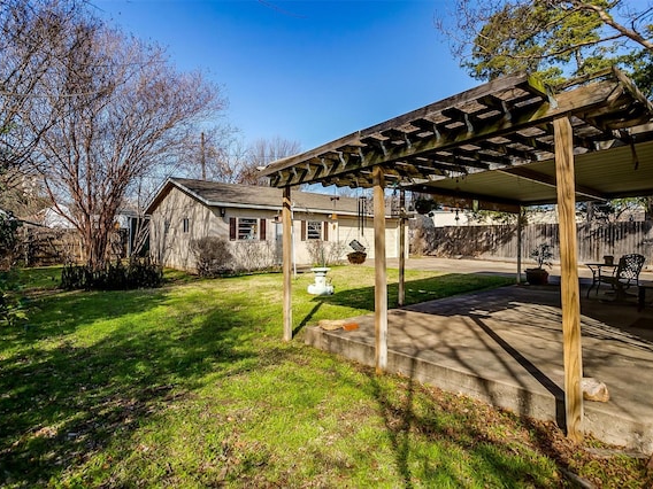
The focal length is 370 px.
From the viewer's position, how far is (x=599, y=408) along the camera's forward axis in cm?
261

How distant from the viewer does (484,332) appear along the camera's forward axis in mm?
4836

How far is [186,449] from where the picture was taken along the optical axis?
8.86 feet

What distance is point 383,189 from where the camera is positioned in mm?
4147

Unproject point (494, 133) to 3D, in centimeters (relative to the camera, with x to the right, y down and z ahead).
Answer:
(135, -89, 297)

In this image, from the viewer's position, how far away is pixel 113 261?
15.4m

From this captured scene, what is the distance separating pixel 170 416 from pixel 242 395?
0.64 m

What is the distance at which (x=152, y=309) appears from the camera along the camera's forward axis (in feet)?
24.9

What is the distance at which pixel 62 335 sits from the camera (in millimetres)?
5763

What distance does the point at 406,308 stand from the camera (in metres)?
6.67

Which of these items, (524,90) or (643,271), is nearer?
(524,90)

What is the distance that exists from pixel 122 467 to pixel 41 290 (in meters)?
9.59

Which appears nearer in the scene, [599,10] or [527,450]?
[527,450]

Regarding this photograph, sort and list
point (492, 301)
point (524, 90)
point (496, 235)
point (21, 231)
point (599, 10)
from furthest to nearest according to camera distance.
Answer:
point (496, 235) > point (21, 231) > point (599, 10) > point (492, 301) > point (524, 90)

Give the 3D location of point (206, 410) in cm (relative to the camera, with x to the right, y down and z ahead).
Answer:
(-106, 146, 329)

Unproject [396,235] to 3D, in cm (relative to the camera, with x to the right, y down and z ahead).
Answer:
(384, -48, 2052)

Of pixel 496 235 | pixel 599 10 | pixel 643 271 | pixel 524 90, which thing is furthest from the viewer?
pixel 496 235

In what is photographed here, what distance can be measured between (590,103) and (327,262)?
14607 mm

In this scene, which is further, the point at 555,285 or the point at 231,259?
the point at 231,259

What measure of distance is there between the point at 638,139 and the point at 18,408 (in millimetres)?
6504

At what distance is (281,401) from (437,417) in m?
1.38

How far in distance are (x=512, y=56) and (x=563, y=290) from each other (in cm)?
1069

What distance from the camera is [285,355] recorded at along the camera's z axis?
4731 mm
